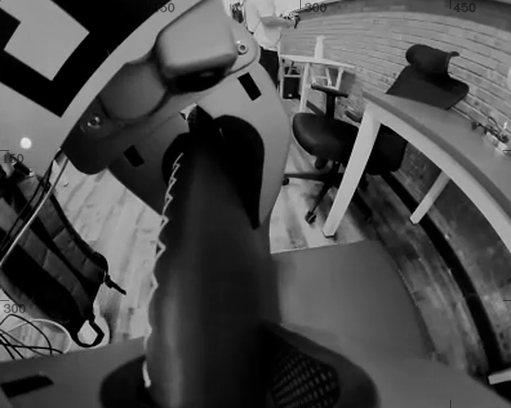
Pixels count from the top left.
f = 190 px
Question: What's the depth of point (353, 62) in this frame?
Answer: 1638 millimeters.

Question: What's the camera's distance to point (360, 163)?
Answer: 738 millimeters.

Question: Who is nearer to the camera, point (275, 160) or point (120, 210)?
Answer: Point (275, 160).

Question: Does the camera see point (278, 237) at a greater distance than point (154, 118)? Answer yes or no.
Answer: Yes.

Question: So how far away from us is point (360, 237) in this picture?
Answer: 1056 millimeters.

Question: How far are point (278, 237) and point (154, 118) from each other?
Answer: 1008 millimeters.

